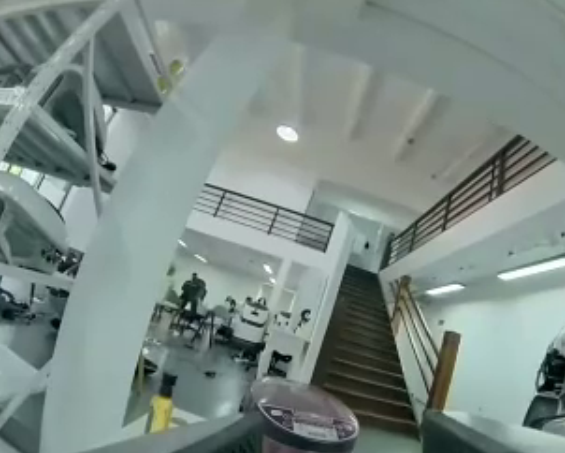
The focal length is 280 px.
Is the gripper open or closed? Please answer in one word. Open
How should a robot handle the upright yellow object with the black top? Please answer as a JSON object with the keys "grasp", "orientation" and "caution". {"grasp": "hold the yellow body from the sides", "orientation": "keep upright", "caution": "avoid pressing or pulling on the black top"}
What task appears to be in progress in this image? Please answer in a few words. Handling a rounded, pinkish-topped object
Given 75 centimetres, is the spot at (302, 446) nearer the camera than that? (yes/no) yes
